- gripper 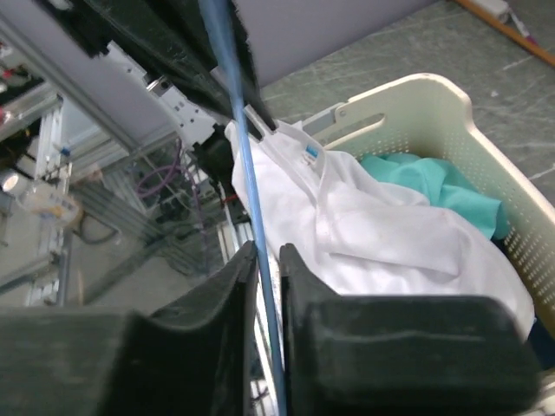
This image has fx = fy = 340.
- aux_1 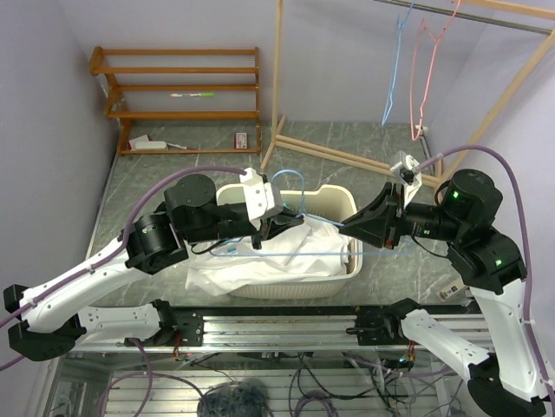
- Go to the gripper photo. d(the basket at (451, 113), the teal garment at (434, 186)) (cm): 10
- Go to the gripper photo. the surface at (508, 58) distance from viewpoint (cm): 65
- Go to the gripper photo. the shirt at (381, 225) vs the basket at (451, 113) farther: basket
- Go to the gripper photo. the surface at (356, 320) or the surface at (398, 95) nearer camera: surface at (356, 320)
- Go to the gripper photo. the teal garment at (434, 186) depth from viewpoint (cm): 43
